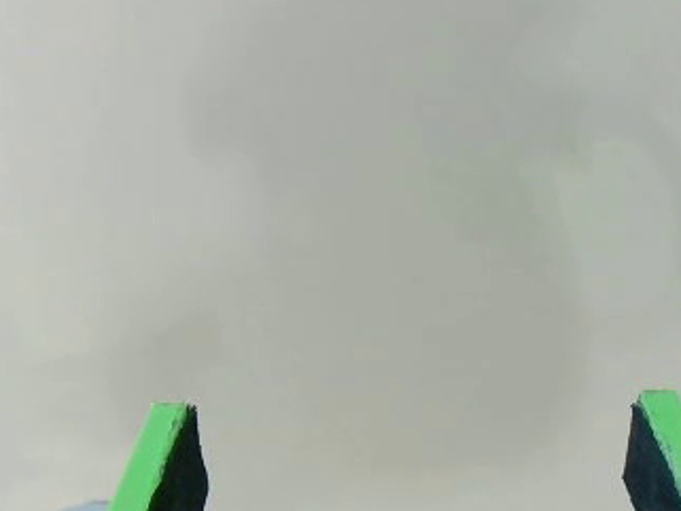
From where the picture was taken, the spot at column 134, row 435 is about 13.7 inches away.
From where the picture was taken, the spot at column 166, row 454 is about 4.9 inches away.
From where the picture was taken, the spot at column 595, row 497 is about 12.1 inches away.
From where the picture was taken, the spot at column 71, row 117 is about 13.5 inches away.
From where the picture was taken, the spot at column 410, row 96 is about 12.0 inches away.
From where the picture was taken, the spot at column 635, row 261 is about 11.4 inches away.
